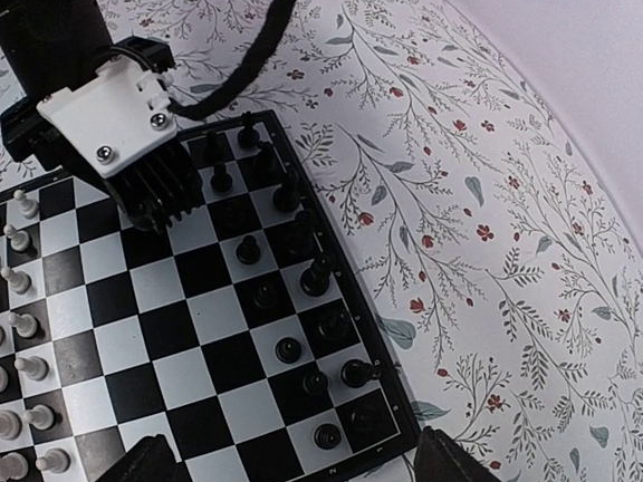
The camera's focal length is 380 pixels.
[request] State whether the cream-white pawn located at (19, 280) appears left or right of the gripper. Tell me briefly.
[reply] Left.
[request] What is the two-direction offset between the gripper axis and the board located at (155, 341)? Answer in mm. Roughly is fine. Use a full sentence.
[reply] It's 81 millimeters to the left and 52 millimeters down in the gripper's frame.
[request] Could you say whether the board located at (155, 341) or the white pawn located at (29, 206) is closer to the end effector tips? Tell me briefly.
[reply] The board is the nearer one.
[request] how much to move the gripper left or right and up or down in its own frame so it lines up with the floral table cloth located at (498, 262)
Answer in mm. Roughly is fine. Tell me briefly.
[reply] Move 177 millimeters to the right and 36 millimeters down.
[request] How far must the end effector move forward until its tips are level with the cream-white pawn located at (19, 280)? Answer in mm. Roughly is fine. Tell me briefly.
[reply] That'd be 128 millimeters.
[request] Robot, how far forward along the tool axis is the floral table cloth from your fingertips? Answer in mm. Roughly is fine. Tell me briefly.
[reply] I'd say 195 millimeters.
